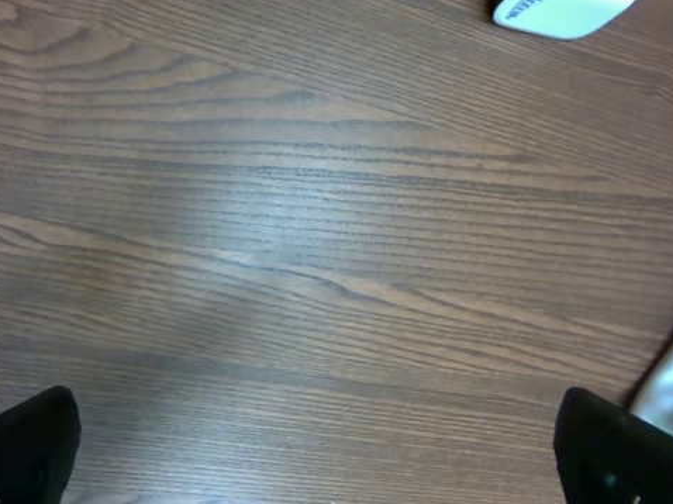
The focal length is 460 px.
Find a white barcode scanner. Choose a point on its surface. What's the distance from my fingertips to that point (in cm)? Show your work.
Where the fingertips would meet: at (304, 413), depth: about 9.5 cm
White barcode scanner: at (555, 17), depth: about 33.1 cm
Forward = object depth - fingertip depth = 33.1 - 9.5 = 23.6 cm
Right of the fingertips: about 18.1 cm
Down from the fingertips: about -20.5 cm
Straight-line distance = sqrt(forward^2 + right^2 + down^2) = sqrt(23.6^2 + 18.1^2 + (-20.5)^2) = 36.1 cm
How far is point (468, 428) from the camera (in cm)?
35.1
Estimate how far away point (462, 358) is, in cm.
34.9
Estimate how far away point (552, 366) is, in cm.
37.0
